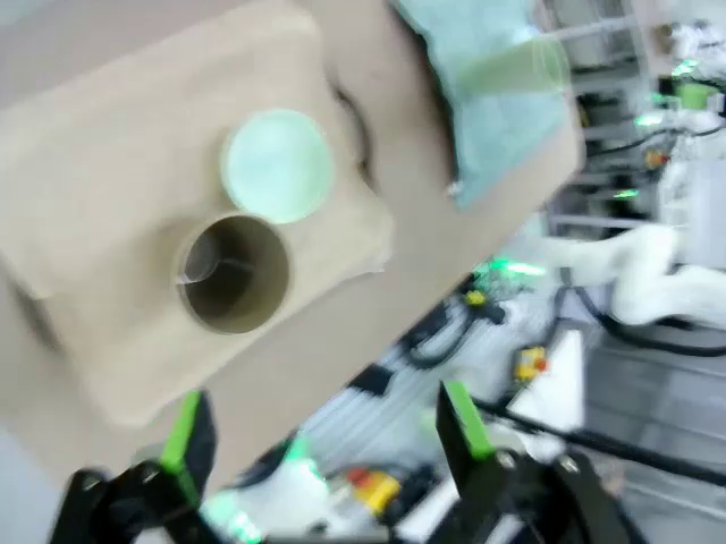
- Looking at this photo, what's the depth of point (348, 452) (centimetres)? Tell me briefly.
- The z-distance from the camera to point (348, 452) is 77.7 centimetres.
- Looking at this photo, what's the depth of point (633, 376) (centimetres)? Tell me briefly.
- The z-distance from the camera to point (633, 376) is 308.3 centimetres.
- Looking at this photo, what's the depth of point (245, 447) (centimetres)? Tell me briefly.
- The z-distance from the camera to point (245, 447) is 47.8 centimetres.
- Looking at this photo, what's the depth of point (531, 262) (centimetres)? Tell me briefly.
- The z-distance from the camera to point (531, 262) is 94.7 centimetres.
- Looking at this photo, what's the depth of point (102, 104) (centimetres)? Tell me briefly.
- The z-distance from the camera to point (102, 104) is 32.6 centimetres.
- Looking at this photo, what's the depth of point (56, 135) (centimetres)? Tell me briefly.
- The z-distance from the camera to point (56, 135) is 30.4 centimetres.
